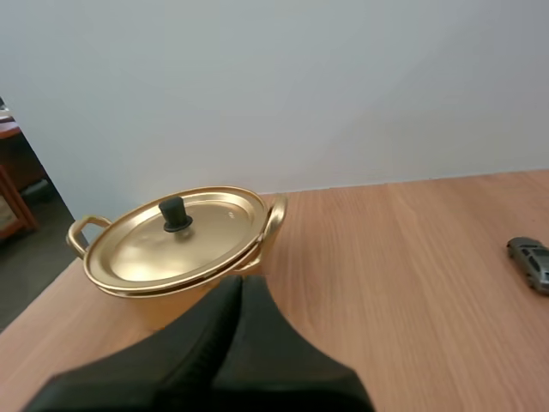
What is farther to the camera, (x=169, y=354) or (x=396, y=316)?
(x=396, y=316)

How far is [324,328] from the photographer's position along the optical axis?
0.898 ft

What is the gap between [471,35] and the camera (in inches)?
14.91

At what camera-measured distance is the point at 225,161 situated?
0.497 meters

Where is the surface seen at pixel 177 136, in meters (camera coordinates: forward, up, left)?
(0.484, 0.101, 0.150)

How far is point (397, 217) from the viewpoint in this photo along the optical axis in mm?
396

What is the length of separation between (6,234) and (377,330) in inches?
102.42

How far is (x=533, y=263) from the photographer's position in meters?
0.273

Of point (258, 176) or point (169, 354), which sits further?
point (258, 176)

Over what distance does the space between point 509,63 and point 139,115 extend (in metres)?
0.479

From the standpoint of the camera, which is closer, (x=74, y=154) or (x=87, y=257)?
(x=87, y=257)

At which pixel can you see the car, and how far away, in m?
(532, 261), 0.275 m

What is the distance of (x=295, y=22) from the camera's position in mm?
392

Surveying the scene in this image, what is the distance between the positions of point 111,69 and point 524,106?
1.753ft

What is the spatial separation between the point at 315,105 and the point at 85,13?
0.308 metres

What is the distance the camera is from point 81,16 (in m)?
0.412

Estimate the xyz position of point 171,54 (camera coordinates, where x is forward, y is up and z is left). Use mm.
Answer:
(425, 193, 139)

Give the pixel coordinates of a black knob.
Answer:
[175, 214]

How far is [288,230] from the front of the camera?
409mm
